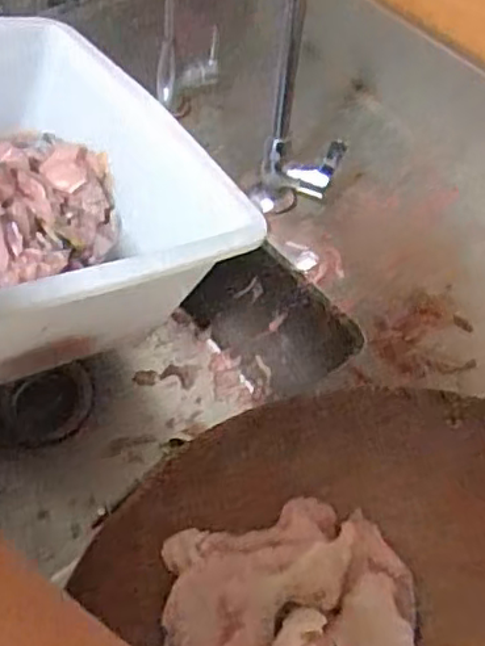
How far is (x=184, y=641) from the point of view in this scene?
1.329ft

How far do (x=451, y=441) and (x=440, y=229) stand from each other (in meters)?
0.275

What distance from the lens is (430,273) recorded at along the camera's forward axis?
26.83 inches

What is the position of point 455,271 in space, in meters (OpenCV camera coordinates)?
(0.185, -0.047, 0.684)

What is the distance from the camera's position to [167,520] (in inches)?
17.71

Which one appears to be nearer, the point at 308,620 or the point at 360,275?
the point at 308,620

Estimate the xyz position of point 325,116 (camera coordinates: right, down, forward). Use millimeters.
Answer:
(93, -234, 855)

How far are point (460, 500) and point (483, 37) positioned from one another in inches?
24.83

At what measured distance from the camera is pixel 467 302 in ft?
2.189

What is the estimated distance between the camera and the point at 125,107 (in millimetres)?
824

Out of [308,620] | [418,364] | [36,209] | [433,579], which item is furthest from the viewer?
[36,209]

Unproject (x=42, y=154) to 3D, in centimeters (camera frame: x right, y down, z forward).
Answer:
(-20.8, -17.6, 76.9)

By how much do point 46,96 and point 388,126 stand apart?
36.9 centimetres

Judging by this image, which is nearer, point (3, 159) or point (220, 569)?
point (220, 569)

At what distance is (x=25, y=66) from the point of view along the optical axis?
0.790 metres

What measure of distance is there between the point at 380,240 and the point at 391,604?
14.01 inches

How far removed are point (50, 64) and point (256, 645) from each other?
636 millimetres

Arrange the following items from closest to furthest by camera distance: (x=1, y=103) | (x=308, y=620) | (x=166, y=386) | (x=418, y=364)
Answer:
(x=308, y=620) < (x=418, y=364) < (x=1, y=103) < (x=166, y=386)

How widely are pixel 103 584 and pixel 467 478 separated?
0.738 ft

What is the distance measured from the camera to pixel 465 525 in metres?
0.473

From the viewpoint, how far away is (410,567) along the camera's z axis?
45.6cm

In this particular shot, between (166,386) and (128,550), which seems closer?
(128,550)

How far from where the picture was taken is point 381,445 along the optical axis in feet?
1.608
